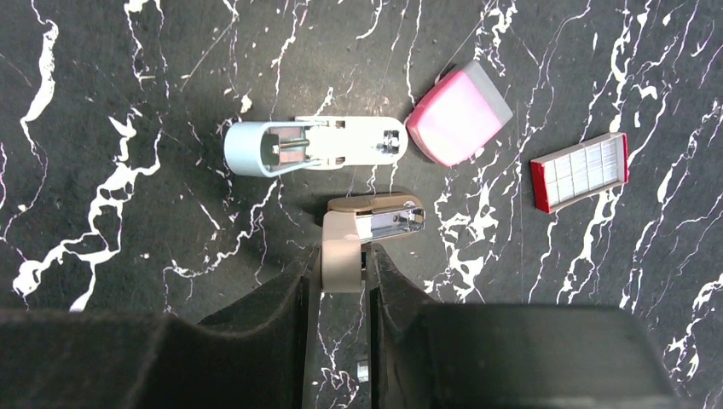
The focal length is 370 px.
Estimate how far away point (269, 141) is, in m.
0.146
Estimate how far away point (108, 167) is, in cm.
19.1
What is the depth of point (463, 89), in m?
0.205
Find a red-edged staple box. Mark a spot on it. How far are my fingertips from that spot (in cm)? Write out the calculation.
Where the fingertips would meet: at (342, 252), depth ≈ 14.9 cm
Red-edged staple box: at (581, 170), depth ≈ 25.6 cm
Ahead = object depth - fingertip depth = 25.6 - 14.9 = 10.7 cm
Right of the fingertips ≈ 16.1 cm
Down from the fingertips ≈ -4.4 cm
Total distance = √(ahead² + right² + down²) = √(10.7² + 16.1² + (-4.4)²) = 19.8 cm
